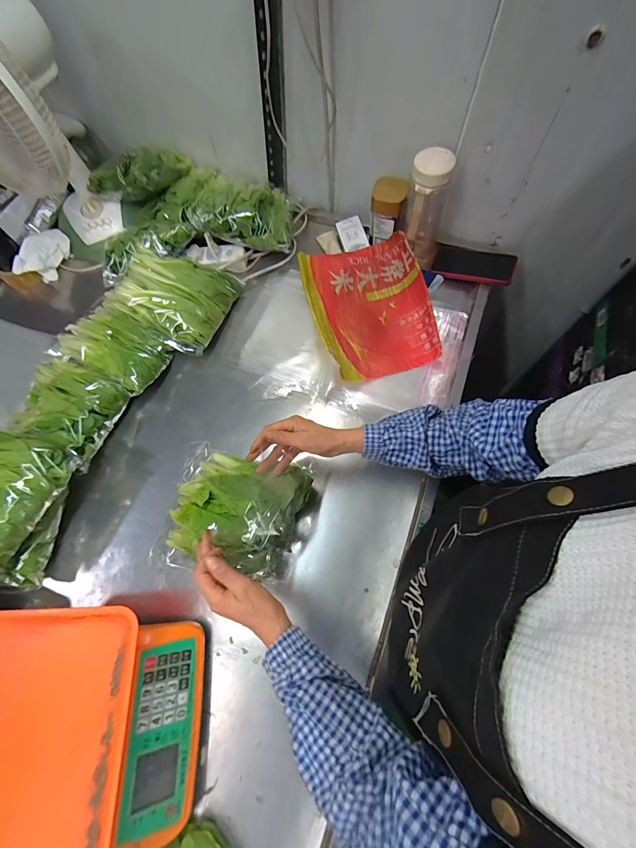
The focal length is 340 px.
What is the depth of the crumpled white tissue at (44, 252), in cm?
77.8
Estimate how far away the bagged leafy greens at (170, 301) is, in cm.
67.7
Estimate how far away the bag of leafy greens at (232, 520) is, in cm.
52.3
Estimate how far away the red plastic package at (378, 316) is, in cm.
65.6
